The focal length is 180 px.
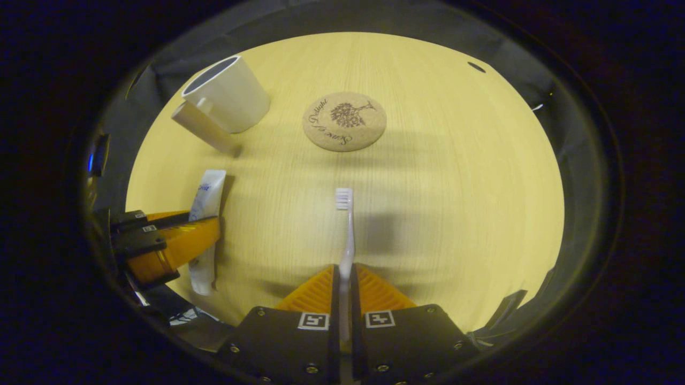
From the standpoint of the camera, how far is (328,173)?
0.480ft

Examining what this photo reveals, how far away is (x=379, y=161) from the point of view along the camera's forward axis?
0.15 m

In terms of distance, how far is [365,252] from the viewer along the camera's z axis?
13.2cm

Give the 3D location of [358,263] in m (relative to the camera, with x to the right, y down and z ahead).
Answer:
(0.013, 0.061, 0.131)

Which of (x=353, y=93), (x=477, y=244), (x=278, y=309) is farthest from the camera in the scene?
(x=353, y=93)

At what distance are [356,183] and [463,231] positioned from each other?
11.3 centimetres

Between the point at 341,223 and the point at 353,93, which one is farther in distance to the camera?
the point at 353,93

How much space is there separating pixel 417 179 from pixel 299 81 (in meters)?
0.20

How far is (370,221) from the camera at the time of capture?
5.39 inches

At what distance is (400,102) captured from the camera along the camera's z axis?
6.28 inches

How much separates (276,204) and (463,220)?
173mm

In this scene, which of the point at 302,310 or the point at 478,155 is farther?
the point at 478,155

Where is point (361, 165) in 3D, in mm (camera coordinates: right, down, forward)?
(16, -31, 146)

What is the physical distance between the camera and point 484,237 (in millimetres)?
126

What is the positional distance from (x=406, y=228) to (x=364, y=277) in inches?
2.22

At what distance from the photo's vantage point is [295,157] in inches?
5.95

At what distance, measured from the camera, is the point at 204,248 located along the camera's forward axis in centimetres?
10.5
